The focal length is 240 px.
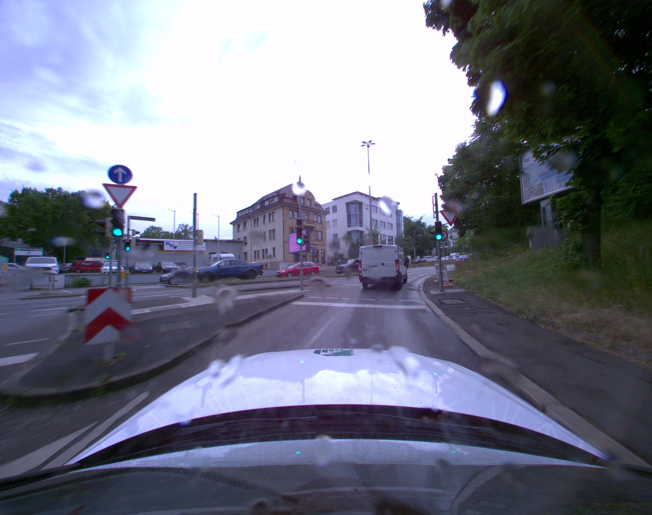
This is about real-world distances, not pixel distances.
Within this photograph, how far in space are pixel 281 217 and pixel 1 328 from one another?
122ft

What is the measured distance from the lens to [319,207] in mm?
48038

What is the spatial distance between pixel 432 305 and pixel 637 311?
3.94 meters

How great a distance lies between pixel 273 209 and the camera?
144ft

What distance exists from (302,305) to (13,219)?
216ft

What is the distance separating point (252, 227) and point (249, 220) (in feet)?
7.04

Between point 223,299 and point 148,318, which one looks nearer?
point 148,318

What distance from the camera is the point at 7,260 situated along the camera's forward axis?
2458 cm

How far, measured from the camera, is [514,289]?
6843 millimetres

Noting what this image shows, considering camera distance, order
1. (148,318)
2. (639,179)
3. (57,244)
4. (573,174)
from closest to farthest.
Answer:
1. (148,318)
2. (573,174)
3. (639,179)
4. (57,244)

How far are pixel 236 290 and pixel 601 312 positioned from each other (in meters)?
12.0

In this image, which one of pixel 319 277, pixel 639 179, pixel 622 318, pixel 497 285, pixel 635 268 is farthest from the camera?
pixel 319 277

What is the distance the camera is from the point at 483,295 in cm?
820

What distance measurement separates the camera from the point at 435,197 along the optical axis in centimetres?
1088

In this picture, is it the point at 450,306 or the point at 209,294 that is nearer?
the point at 450,306

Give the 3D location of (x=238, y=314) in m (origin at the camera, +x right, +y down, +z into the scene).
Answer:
(-2.31, 1.45, 6.10)

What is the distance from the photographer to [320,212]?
47.8 meters

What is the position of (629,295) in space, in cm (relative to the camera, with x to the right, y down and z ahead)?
(528, 69, 430)

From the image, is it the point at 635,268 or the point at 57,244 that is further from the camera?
the point at 57,244

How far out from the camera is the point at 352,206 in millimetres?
57362

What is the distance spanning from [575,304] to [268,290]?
10.3 m

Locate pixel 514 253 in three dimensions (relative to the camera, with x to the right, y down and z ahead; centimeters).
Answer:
(1019, -16, 1351)

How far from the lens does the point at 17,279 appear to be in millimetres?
19951
